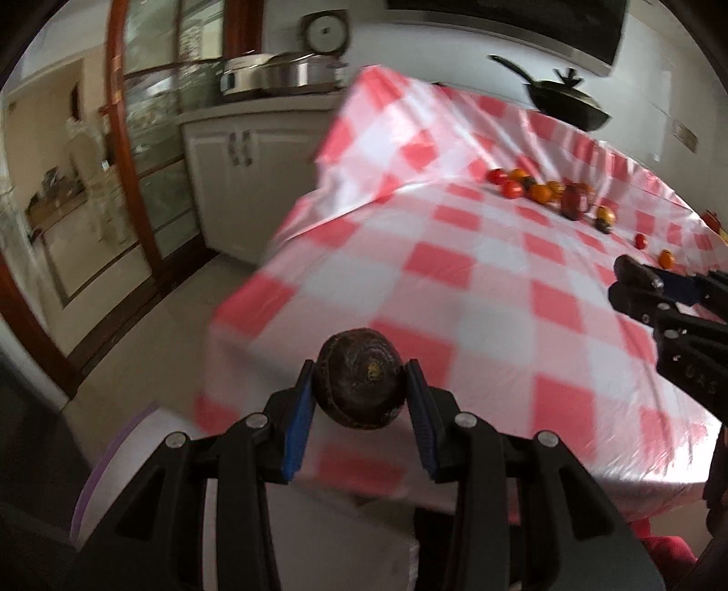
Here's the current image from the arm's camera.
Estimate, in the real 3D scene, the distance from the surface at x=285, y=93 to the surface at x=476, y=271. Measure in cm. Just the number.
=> 107.0
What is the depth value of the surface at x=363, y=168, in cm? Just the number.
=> 29.1
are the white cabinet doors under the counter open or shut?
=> They're shut.
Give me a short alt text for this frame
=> Robot gripper holding a dark round object beside a checked tablecloth in a kitchen.
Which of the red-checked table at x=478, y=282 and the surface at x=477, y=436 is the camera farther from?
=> red-checked table at x=478, y=282
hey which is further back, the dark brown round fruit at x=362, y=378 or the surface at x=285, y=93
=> surface at x=285, y=93
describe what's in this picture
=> A black gripper holds a dark round fruit-like object in front of a table with a red and white checked cloth, with small red, orange and dark round items on it, and a kitchen counter with pots and a glass-paned door behind.
